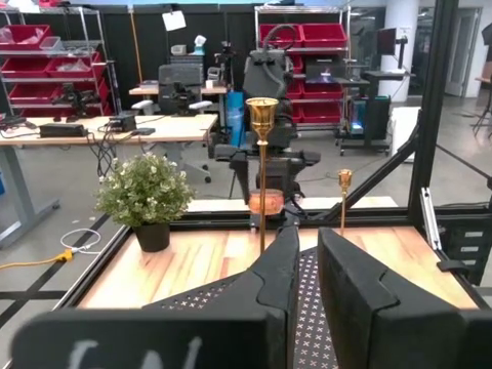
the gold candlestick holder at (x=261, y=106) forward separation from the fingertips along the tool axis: 40.8 cm.
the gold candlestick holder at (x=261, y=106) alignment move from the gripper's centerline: Left: 3.8 cm / up: 0.2 cm.
